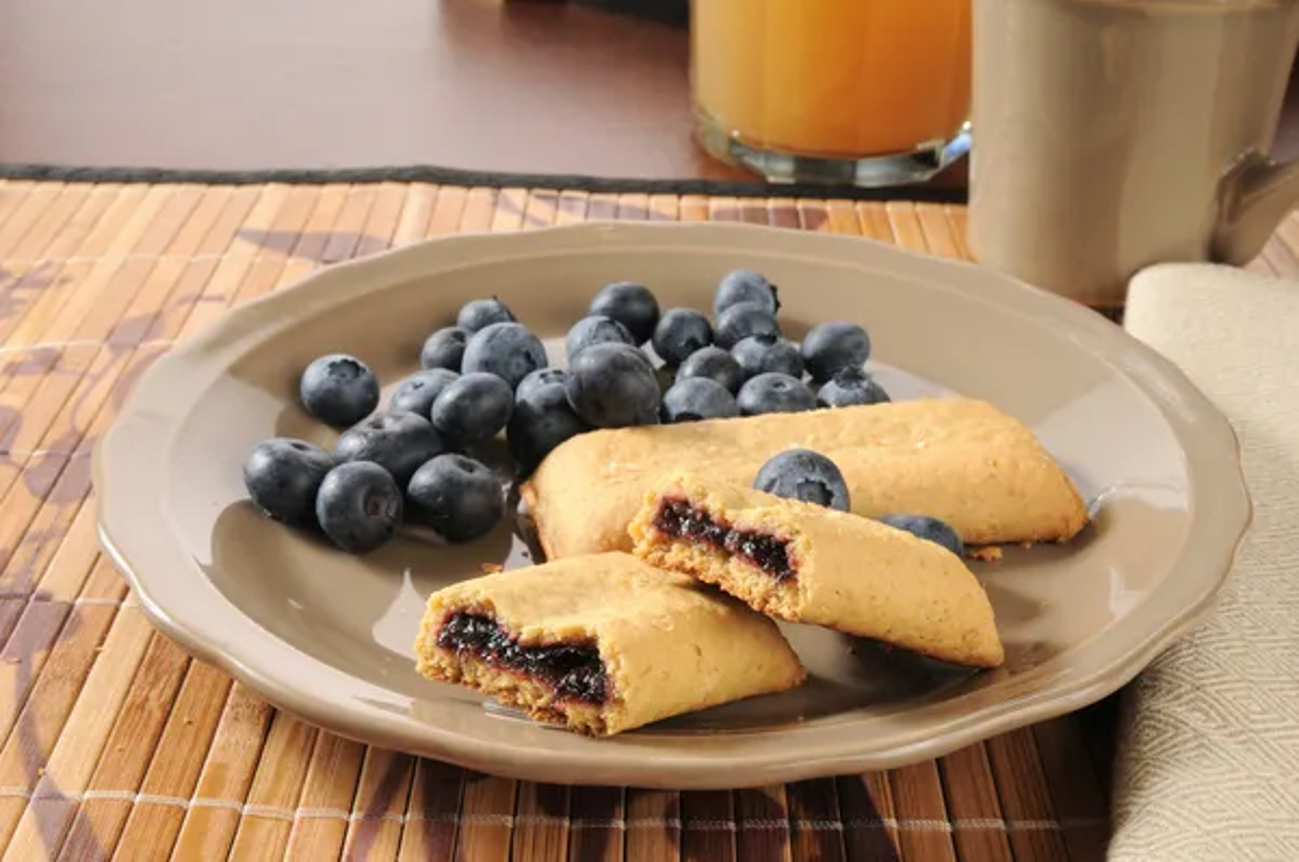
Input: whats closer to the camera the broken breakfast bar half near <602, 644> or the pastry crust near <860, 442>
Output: The broken breakfast bar half is nearer the lens.
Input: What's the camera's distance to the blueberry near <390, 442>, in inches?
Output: 16.9 inches or so.
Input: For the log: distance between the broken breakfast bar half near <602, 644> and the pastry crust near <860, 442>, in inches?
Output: I get 3.8 inches.
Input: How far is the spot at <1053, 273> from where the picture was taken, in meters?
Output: Around 0.545 meters.
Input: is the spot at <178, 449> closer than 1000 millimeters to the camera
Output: Yes.
